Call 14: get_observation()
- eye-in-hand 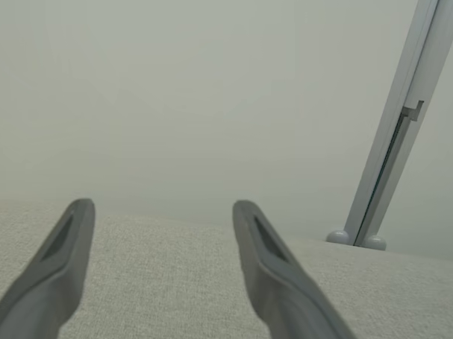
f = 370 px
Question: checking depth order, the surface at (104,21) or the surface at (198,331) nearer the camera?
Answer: The surface at (198,331)

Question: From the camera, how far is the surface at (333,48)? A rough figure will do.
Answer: 650mm

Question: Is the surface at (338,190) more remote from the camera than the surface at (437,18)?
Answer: Yes

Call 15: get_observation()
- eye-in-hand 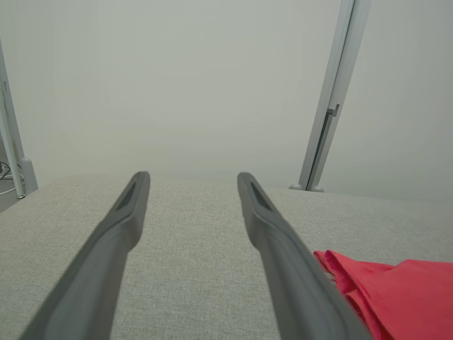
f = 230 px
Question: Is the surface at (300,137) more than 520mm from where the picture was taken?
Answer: Yes

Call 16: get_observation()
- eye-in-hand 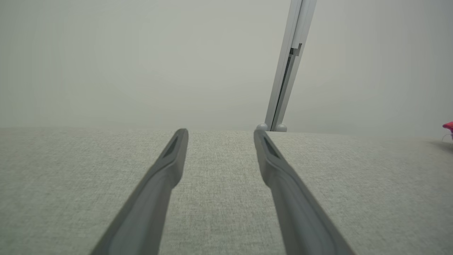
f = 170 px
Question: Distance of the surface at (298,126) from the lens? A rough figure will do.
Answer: 641mm

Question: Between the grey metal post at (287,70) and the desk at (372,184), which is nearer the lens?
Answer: The desk

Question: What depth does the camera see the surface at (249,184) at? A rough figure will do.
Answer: 176mm

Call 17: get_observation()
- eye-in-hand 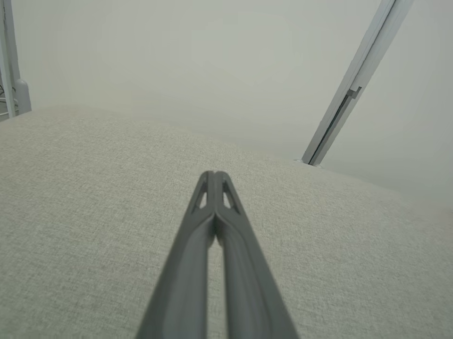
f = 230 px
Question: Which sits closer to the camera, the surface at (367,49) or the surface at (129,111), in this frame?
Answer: The surface at (367,49)

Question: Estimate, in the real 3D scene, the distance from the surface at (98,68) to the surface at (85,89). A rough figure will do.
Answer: 98mm

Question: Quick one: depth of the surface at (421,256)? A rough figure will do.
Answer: 304mm

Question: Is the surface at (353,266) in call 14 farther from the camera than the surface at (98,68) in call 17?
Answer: No

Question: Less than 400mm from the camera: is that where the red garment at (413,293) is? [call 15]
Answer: Yes

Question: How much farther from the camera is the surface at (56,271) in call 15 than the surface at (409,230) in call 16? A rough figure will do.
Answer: 106mm

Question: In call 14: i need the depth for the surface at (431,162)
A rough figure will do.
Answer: 718mm

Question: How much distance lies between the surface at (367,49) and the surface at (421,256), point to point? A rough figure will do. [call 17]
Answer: 542mm

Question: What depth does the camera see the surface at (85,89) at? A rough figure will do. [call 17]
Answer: 758mm

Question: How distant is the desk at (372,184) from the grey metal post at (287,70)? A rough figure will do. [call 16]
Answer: 444mm

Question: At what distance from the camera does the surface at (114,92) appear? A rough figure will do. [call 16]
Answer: 528mm

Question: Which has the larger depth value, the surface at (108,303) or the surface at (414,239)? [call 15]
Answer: The surface at (414,239)

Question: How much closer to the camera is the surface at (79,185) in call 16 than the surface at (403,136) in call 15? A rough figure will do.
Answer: 581mm

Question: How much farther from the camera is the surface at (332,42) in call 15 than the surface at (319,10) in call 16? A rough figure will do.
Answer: 164mm

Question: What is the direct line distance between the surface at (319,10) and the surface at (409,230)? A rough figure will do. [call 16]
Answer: 535mm

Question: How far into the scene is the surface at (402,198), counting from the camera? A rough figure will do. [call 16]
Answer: 171mm

